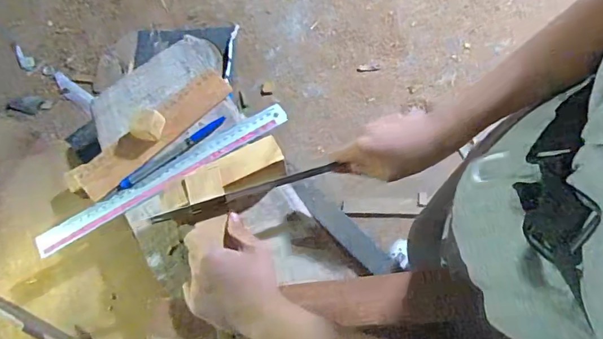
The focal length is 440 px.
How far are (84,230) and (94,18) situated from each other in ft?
4.39

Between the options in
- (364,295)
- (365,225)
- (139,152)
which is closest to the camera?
(364,295)

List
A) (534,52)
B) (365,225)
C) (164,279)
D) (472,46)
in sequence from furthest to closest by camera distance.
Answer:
(472,46)
(365,225)
(164,279)
(534,52)

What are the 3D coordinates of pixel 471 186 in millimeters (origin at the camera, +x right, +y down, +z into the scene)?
(150, 15, 389)

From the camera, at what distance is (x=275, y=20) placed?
1541mm

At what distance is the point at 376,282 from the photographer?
1.353ft

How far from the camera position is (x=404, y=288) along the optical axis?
40.5 centimetres

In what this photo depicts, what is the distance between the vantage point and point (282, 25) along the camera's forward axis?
1531 millimetres

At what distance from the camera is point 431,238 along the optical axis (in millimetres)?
698

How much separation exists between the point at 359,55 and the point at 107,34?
0.92 metres

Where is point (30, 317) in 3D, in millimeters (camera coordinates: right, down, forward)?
(-321, 175, 521)

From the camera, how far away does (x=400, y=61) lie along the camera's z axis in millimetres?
1436

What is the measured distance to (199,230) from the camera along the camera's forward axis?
438mm

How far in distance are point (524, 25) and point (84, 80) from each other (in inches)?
58.36

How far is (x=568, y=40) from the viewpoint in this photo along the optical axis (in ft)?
1.16

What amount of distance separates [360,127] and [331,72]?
0.777 ft

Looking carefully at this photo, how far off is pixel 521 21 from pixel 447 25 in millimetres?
236

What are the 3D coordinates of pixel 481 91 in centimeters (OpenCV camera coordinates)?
(16.1, -6.9, 39.2)

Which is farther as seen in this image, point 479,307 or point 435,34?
point 435,34

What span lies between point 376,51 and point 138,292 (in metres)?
1.16

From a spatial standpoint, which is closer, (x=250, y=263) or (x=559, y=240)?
(x=559, y=240)

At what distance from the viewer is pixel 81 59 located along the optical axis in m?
1.56

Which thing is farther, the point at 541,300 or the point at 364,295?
the point at 364,295
